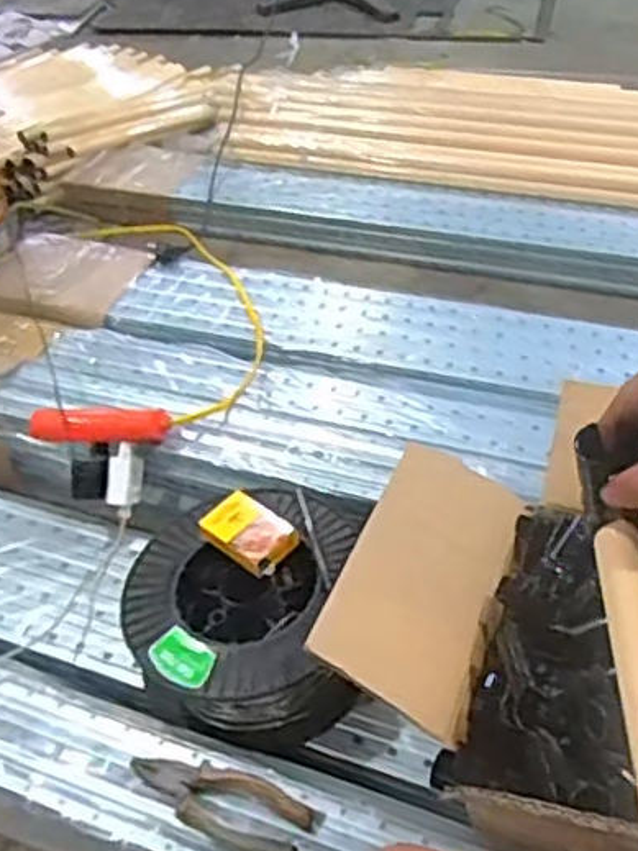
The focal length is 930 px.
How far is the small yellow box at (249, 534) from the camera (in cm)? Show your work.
Edges: (214, 506), (284, 558)
True span ≈ 8.9 cm
Span in the image = √((284 - 214)² + (558 - 506)²) = 87 px
Distance from the camera = focal length · true span / span in the image = 930 · 8.9 / 87 = 95.1 cm
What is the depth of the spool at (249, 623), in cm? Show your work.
Edges: (254, 488), (254, 749)
True span ≈ 26.6 cm
Span in the image = 749 - 488 = 261 px
Distance from the camera = focal length · true span / span in the image = 930 · 26.6 / 261 = 94.8 cm
